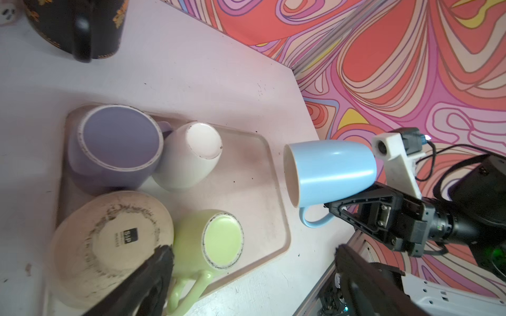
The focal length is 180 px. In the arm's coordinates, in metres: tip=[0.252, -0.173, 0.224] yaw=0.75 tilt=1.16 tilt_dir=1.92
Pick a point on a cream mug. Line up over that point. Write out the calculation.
Cream mug: at (109, 232)
Where the gripper would land: (144, 264)
Offset right in the picture ≈ -0.055 m
Offset up in the picture ≈ 0.021 m
Picture right, in the arm's axes = (cos(yaw), sin(yaw)) = (cos(0.75), sin(0.75)) = (0.732, 0.682)
Picture up, in the arm's axes = (-sin(yaw), cos(yaw)) = (-0.682, 0.732)
Move = offset right * picture right + offset up * picture up = -0.055 * (0.732, 0.682) + 0.021 * (-0.682, 0.732) = (-0.055, -0.022) m
New position = tip + move = (0.252, -0.173) + (-0.055, -0.022) = (0.197, -0.195) m
Distance to move = sqrt((-0.055)^2 + (-0.022)^2) = 0.059 m
Lined up to begin with (within 0.02 m)? 0.059 >= 0.02, so no
